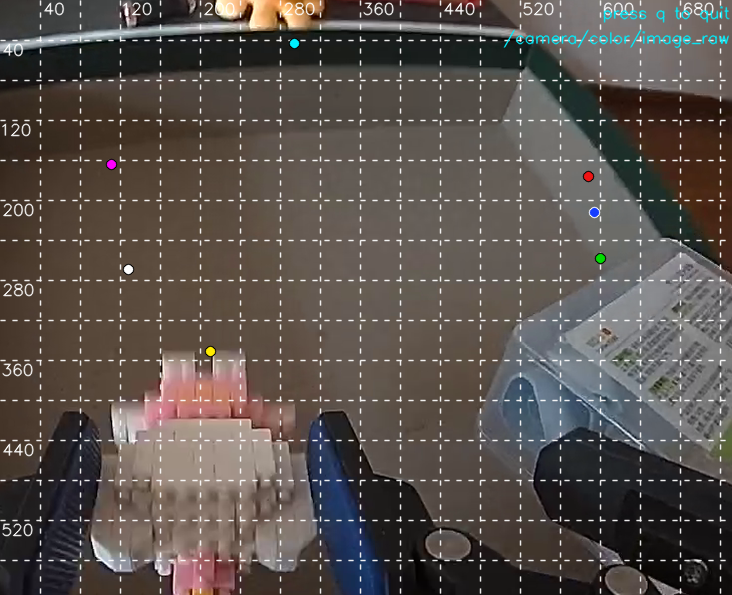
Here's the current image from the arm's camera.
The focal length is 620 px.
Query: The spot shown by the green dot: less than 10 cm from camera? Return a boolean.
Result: false
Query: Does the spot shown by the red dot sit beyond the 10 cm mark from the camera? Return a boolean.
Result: true
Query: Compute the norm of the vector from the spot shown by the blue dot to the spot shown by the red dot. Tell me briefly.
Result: Just about 1.7 cm.
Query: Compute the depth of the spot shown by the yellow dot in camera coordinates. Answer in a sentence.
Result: It's 20.2 cm away.
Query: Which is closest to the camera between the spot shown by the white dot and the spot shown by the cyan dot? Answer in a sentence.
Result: That's the spot shown by the white dot.
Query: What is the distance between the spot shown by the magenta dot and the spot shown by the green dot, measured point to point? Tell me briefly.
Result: About 22.6 cm.
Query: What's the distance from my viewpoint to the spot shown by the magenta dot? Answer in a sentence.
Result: It's 24.0 cm away.
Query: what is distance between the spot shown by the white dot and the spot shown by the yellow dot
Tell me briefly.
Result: Best guess: 4.5 cm.
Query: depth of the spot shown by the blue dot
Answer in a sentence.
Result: The spot shown by the blue dot sits about 28.0 cm away.
